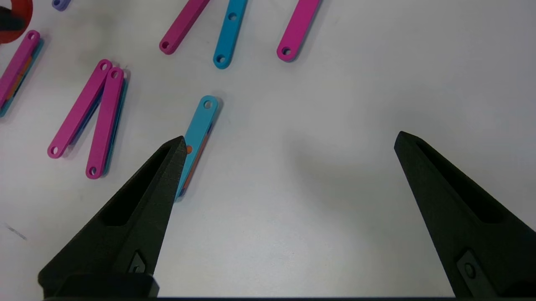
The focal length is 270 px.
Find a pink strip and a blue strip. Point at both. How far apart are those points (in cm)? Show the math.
Pink strip: at (73, 121), depth ≈ 31.1 cm
Blue strip: at (233, 18), depth ≈ 30.4 cm
Gap in the image plane ≈ 21.8 cm
Depth gap = 31.1 - 30.4 = 0.7 cm
Straight-line distance = √(gap in the image plane² + depth gap²) = √(21.8² + 0.7²) = 21.8 cm
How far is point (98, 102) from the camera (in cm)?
32.1
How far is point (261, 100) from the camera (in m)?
0.281
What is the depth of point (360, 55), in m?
0.268
